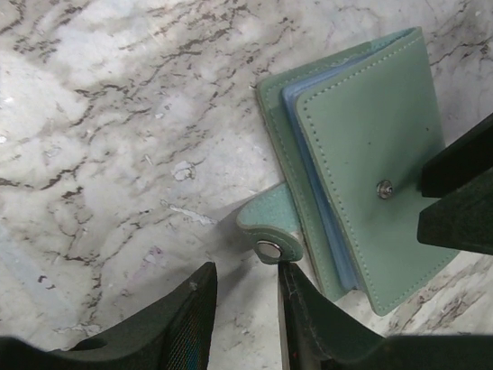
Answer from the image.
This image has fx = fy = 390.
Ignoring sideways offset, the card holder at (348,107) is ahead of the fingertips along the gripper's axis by 4.4 centimeters.
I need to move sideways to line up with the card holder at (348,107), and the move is 3.8 centimeters right.
